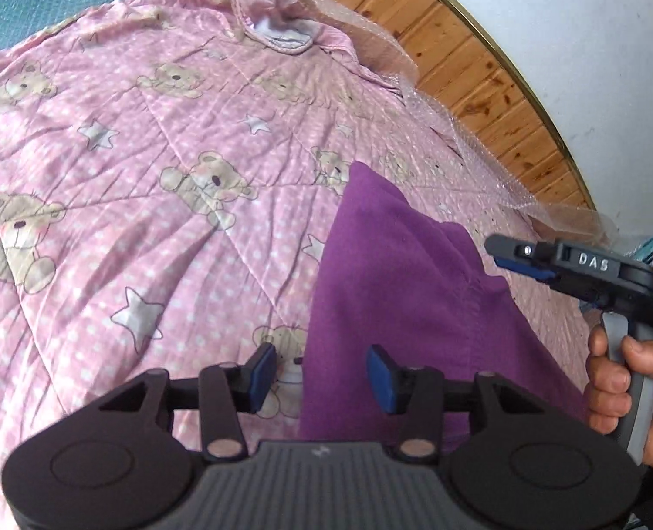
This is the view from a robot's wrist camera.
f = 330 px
lens-to-spot at <429, 206> distance: 15 in.
lens-to-spot at <207, 106> distance: 9 in.
lens-to-spot at <551, 119> distance: 22 in.
